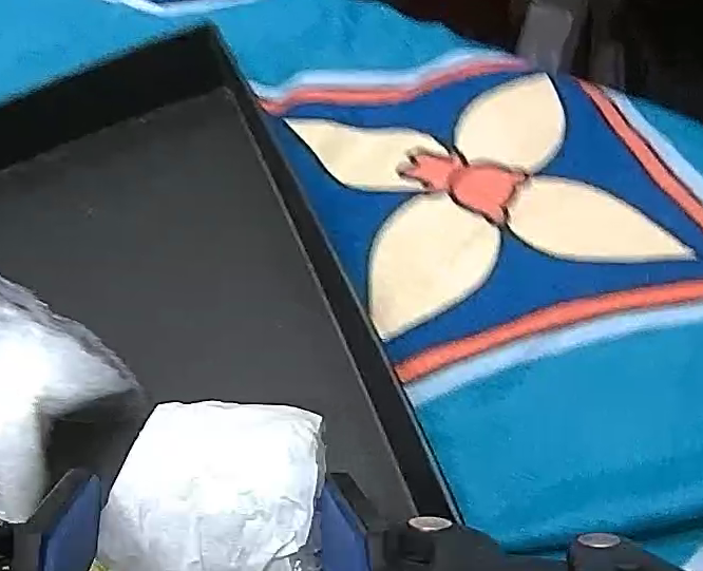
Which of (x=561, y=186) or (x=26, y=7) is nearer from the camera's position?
(x=561, y=186)

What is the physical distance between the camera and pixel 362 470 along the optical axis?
19.7 centimetres

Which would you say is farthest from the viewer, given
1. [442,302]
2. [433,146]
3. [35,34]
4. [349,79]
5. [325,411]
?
[35,34]

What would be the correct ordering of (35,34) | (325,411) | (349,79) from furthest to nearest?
(35,34), (349,79), (325,411)

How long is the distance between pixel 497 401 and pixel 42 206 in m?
0.173

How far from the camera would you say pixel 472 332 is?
22.3cm

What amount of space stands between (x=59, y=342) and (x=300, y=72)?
15.5 centimetres

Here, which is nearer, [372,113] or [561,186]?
[561,186]

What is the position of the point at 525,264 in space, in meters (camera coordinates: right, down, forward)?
(0.053, -0.006, 0.234)

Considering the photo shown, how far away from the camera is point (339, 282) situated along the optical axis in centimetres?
20.6

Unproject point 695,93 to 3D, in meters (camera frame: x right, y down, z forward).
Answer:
(0.266, -0.143, 0.549)

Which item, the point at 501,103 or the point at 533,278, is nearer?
the point at 533,278

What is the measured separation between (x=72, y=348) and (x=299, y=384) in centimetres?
6.2

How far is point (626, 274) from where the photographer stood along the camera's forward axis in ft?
0.740

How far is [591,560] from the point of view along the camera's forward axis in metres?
0.087

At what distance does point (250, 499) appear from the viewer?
0.114 metres

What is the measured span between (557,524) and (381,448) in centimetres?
5.0

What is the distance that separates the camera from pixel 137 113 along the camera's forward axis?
11.35 inches

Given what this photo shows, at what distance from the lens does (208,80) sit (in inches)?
11.47

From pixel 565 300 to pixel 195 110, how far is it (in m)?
0.154

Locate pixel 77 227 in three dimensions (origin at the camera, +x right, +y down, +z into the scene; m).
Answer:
(-0.094, -0.020, 0.260)

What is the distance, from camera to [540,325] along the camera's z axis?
220 millimetres
